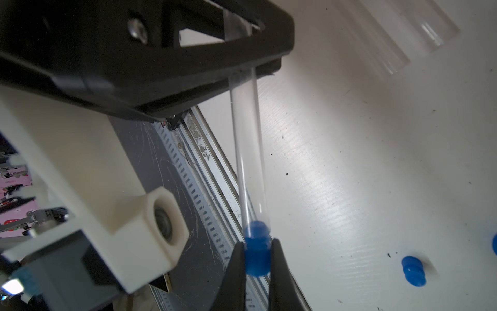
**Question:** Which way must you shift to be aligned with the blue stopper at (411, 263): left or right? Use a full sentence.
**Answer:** To center on the blue stopper at (411, 263), the arm must translate right.

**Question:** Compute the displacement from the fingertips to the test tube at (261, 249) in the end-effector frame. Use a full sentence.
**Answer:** For the jaws to reach the test tube at (261, 249), they need to travel 0.4 cm to the right, 1.1 cm up and 0.7 cm back.

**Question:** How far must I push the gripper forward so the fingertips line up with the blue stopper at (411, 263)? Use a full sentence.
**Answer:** Along where the gripper points, the separation between its tips and the blue stopper at (411, 263) is 3.9 cm.

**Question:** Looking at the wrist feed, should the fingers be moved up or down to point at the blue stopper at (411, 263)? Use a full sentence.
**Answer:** As shown by the wrist cam, the gripper reaches the blue stopper at (411, 263) in aim by moving down.

